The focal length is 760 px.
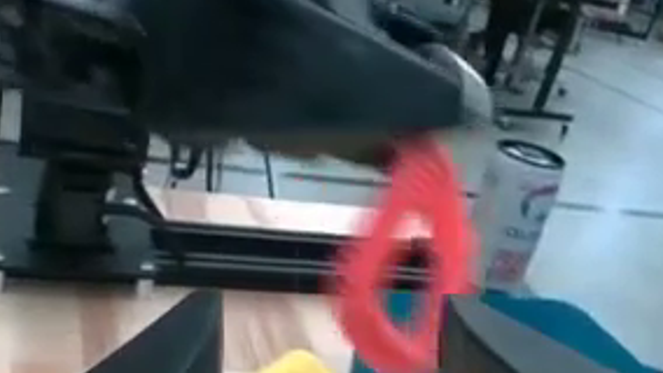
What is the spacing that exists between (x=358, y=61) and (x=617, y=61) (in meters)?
6.38

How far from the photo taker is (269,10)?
18.8 cm

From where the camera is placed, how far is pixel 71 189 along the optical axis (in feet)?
1.75

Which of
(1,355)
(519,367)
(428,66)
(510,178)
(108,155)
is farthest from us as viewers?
(510,178)

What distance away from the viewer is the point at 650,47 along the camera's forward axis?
6071 mm

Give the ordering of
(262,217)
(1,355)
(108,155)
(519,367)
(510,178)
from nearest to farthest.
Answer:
(519,367) → (1,355) → (108,155) → (510,178) → (262,217)

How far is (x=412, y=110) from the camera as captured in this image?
0.579ft

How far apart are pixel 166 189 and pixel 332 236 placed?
0.16 m

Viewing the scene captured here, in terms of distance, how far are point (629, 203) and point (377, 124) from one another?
4.11 m

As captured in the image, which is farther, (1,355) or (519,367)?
(1,355)

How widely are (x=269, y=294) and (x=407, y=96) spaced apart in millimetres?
454

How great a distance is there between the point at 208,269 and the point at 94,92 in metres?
0.41

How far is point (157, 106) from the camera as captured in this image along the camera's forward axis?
0.19 meters

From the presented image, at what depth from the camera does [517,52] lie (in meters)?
5.04

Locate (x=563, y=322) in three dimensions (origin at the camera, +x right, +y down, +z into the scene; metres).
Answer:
(0.171, 0.101, 0.580)

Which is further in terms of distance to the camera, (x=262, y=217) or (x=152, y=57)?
(x=262, y=217)

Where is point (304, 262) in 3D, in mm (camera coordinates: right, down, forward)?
(-24, 64, 645)

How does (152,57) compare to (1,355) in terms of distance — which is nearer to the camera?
(152,57)

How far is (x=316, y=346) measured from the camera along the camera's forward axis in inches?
22.16

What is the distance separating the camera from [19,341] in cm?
47.3

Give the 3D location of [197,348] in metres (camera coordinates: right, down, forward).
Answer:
(-0.015, 0.018, 0.084)

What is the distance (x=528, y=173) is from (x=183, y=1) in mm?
452

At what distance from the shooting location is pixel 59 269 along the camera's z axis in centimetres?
52.9
